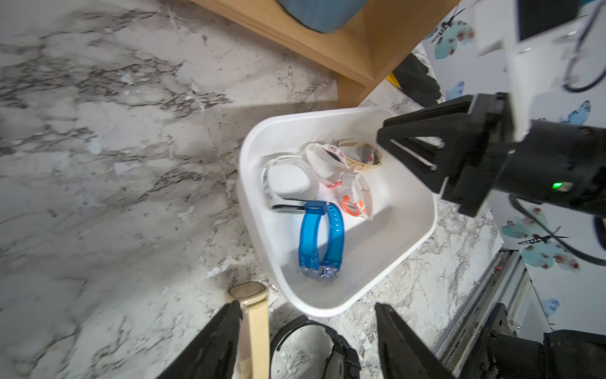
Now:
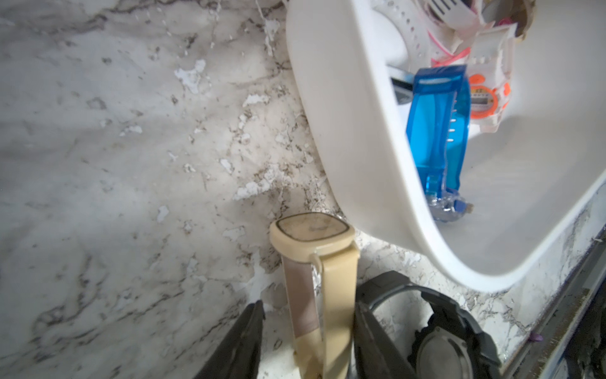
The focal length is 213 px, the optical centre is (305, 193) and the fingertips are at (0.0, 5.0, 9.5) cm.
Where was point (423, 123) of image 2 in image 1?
[310, 228]
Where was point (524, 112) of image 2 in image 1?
[394, 204]
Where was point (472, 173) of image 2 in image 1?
[360, 246]
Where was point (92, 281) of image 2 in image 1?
[125, 331]
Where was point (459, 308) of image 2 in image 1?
[336, 334]
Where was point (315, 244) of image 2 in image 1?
[246, 299]
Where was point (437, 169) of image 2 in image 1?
[315, 255]
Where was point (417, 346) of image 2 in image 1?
[326, 368]
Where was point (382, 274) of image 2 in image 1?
[296, 318]
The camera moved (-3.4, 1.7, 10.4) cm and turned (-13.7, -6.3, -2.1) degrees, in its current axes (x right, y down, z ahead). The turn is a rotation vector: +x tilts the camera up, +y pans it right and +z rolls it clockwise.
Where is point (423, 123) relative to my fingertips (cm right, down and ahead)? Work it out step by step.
In image 1: (310, 228)
Lens distortion: small
Without the rotation = (310, 228) rotated by (13.7, 6.3, 2.1) degrees = (333, 177)
Parallax in x = 333 − 423 = -90 px
Pixels from centre = 333 − 305 = 28 px
Depth = (focal length × move right − pixels from centre × move ahead) / parallax = (213 × (-3.4) − 28 × 10.4) / (-90) = (-724.2 − 291.2) / (-90) = -1015.4 / (-90) = 11.3 cm
Right of the camera ≈ 6.2 cm
Down from the camera ≈ -3.5 cm
From the fingertips = (right, down, depth) − fingertips = (6.2, -3.5, 11.3) − (0.0, 5.0, 9.5) = (6.2, -8.5, 1.8) cm
Would the fingertips close on that exact spot? no
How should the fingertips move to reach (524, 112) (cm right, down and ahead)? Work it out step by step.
In image 1: (394, 204)
Lens distortion: small
Without the rotation = (394, 204) rotated by (13.7, 6.3, 2.1) degrees = (425, 156)
Parallax in x = 425 − 524 = -99 px
Pixels from centre = 425 − 305 = 120 px
Depth = (focal length × move right − pixels from centre × move ahead) / parallax = (213 × (-3.4) − 120 × 10.4) / (-99) = (-724.2 − 1248) / (-99) = -1972.2 / (-99) = 19.9 cm
Right of the camera ≈ 20.5 cm
Down from the camera ≈ -7.1 cm
From the fingertips = (right, down, depth) − fingertips = (20.5, -7.1, 19.9) − (0.0, 5.0, 9.5) = (20.5, -12.1, 10.4) cm
Would the fingertips close on that exact spot? no
